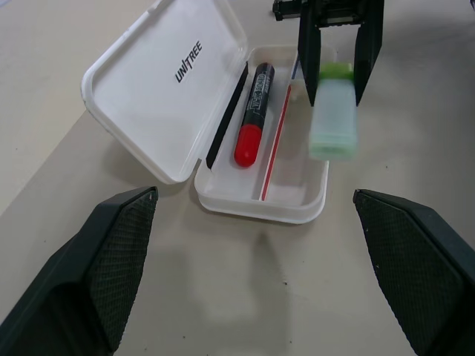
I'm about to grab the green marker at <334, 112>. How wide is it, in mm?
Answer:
24
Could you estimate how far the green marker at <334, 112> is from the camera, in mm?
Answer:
165
